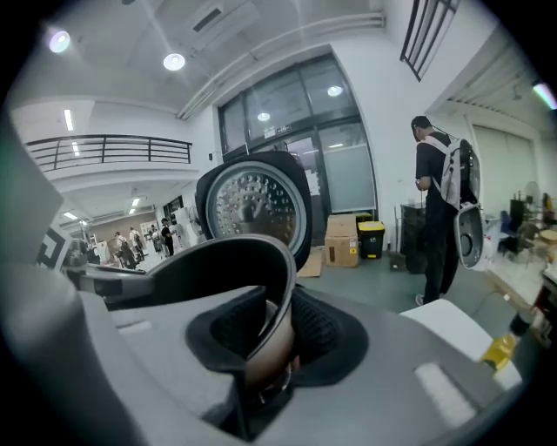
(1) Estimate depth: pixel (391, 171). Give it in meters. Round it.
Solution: about 1.68m
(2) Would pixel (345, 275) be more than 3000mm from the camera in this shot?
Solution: no
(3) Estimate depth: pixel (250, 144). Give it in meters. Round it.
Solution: about 2.89m
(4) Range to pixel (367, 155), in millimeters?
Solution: about 2013mm
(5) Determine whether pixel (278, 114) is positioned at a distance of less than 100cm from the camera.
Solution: no
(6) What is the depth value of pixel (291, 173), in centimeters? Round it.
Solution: about 22cm
